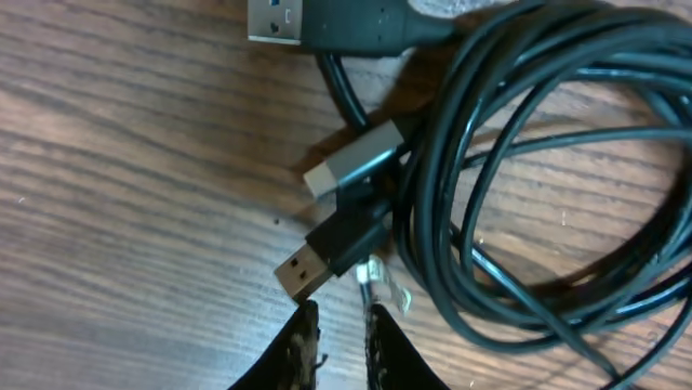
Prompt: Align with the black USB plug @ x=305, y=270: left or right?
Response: Relative to the end effector, the black USB plug @ x=305, y=270 falls on the left.

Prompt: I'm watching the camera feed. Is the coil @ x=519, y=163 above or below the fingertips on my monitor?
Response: In the photo, the coil @ x=519, y=163 is above the fingertips.

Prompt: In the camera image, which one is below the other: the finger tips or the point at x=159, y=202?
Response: In the camera image, the finger tips are below the point at x=159, y=202.

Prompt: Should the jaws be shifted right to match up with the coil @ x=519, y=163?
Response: Yes

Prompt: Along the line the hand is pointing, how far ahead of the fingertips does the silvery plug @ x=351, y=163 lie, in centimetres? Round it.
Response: Measured along the approach axis, the fingertips are short of the silvery plug @ x=351, y=163 by 2 cm.

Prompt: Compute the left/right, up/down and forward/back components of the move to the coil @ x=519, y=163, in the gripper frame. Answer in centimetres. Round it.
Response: Measured from the fingertips in the gripper's own frame, the coil @ x=519, y=163 lies 6 cm to the right, 3 cm up and 3 cm forward.

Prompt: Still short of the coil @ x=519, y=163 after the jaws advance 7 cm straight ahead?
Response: No

